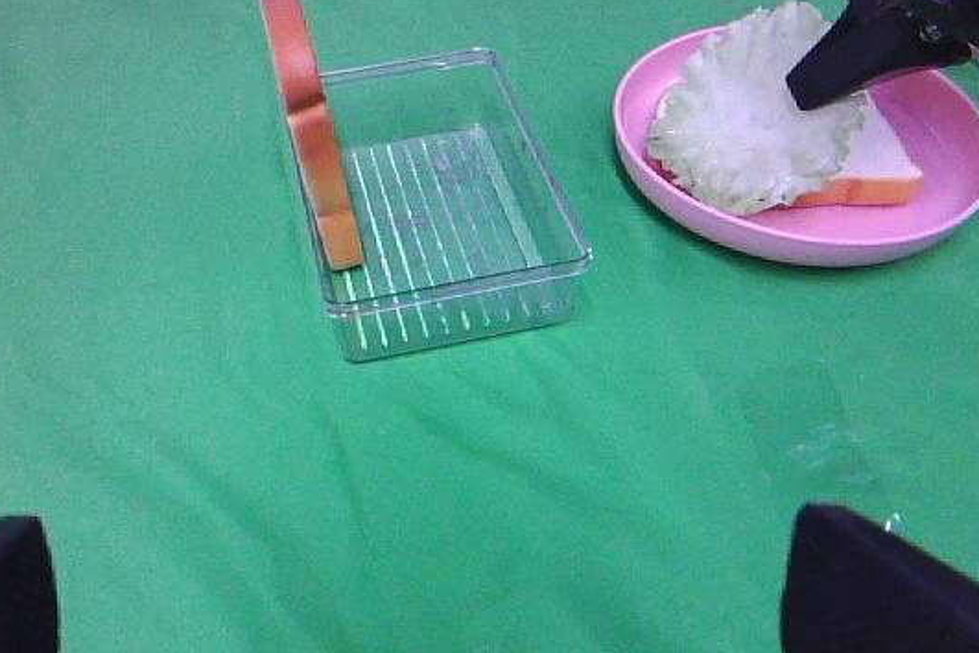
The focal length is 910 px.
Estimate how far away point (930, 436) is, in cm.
42.3
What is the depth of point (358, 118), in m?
0.568
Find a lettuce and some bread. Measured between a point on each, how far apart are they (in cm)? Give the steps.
Lettuce: pixel (731, 139), depth ≈ 51.4 cm
Bread: pixel (308, 117), depth ≈ 42.7 cm
Gap in the image plane ≈ 22.7 cm
Depth gap = 51.4 - 42.7 = 8.7 cm
Straight-line distance = √(gap in the image plane² + depth gap²) = √(22.7² + 8.7²) = 24.3 cm
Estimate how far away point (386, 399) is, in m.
0.445
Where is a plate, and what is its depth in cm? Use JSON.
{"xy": [944, 133], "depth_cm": 54.2}
